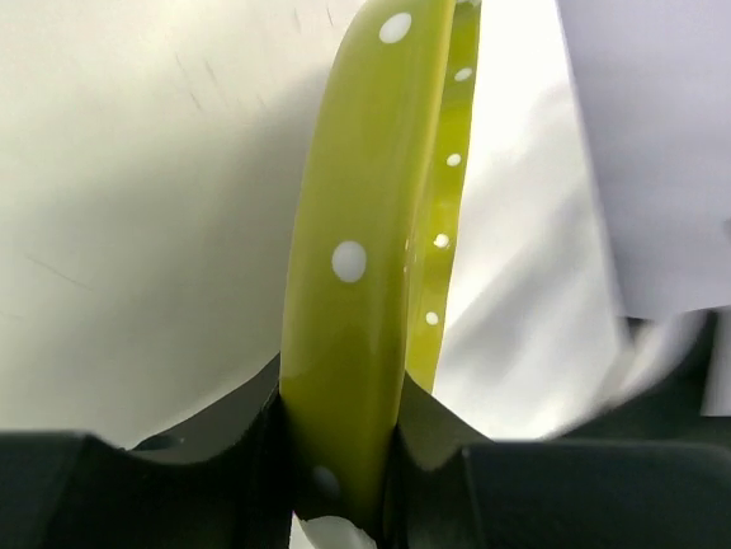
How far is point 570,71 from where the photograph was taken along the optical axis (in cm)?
38.7

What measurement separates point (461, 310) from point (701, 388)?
0.392 feet

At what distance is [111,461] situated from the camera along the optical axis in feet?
0.130

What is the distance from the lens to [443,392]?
276 millimetres

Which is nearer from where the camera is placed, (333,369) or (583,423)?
(333,369)

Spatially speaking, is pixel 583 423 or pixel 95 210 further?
pixel 583 423

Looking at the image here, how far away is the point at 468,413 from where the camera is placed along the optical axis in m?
0.294

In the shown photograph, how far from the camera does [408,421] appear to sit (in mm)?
86

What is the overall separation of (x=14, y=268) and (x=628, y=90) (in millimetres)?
432

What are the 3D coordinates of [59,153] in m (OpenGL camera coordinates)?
(-0.093, 0.037, -0.149)

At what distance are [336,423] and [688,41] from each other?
1.351ft

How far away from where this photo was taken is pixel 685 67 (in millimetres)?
370

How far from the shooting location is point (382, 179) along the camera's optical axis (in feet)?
0.267

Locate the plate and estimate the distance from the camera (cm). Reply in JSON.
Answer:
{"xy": [350, 256], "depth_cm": 8.2}

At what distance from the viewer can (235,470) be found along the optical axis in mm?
68

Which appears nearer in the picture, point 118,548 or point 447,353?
point 118,548

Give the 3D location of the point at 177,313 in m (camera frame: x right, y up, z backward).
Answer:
(-0.066, -0.014, -0.173)

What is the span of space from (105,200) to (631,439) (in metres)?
0.222
